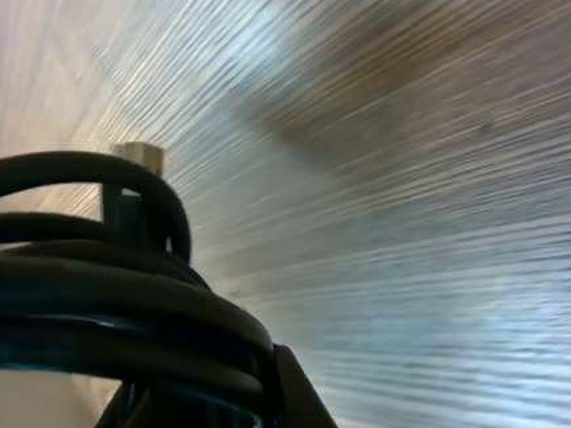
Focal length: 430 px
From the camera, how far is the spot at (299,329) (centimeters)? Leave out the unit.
21.5
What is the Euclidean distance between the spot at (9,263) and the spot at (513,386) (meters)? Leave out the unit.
0.156
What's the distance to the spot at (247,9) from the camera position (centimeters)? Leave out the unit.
15.1
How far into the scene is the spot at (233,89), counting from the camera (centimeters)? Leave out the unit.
17.3
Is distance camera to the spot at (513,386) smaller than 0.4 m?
Yes
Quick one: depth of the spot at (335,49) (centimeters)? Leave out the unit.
13.7
